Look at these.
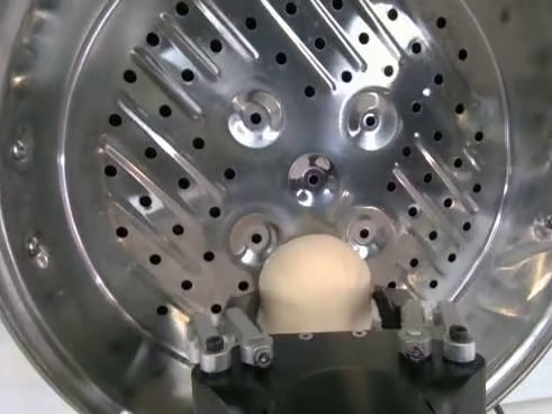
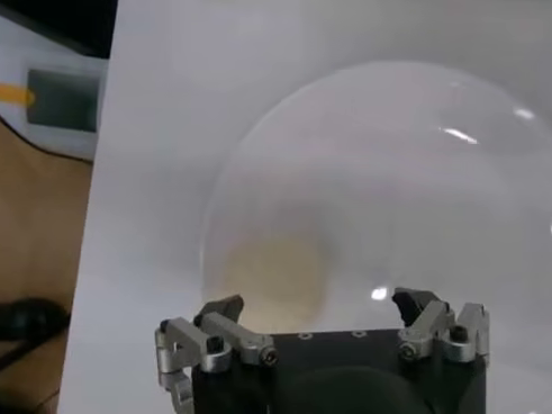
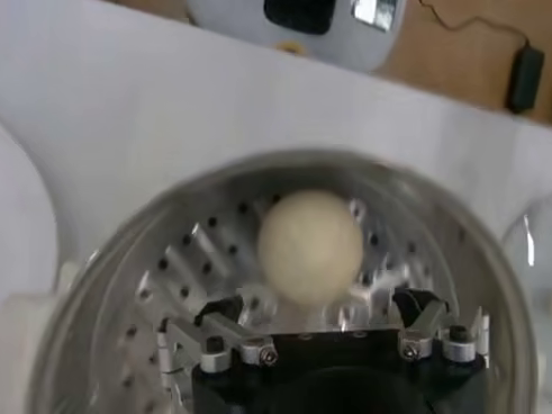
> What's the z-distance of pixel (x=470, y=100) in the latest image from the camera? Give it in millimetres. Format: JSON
{"estimate_mm": 1226}
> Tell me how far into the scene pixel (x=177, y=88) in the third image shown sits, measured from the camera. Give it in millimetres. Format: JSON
{"estimate_mm": 390}
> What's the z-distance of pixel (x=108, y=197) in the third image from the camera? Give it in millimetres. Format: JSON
{"estimate_mm": 392}
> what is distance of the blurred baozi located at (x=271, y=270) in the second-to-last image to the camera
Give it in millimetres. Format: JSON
{"estimate_mm": 306}
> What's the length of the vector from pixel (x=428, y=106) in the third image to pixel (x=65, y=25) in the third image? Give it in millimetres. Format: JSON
{"estimate_mm": 394}
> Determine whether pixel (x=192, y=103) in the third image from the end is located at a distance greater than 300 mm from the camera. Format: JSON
{"estimate": false}
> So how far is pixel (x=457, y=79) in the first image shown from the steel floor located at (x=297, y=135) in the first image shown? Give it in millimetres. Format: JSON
{"estimate_mm": 111}
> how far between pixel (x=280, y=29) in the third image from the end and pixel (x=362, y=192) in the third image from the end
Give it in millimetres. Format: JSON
{"estimate_mm": 110}
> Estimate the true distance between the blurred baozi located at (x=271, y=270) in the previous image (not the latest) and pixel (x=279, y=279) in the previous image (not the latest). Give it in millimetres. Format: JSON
{"estimate_mm": 10}
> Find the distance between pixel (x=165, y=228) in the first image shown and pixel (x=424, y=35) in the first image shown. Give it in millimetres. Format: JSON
{"estimate_mm": 196}
